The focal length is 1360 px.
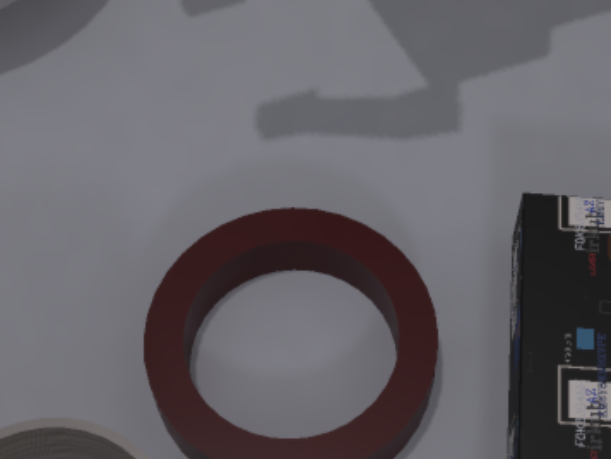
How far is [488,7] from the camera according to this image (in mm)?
577

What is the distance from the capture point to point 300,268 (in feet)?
1.70

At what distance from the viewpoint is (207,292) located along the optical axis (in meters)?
0.50

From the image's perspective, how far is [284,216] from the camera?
50.3 centimetres

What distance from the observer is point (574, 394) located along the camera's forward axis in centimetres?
45.4

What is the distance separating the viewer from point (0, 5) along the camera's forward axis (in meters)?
0.54

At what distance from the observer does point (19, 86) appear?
0.56 meters
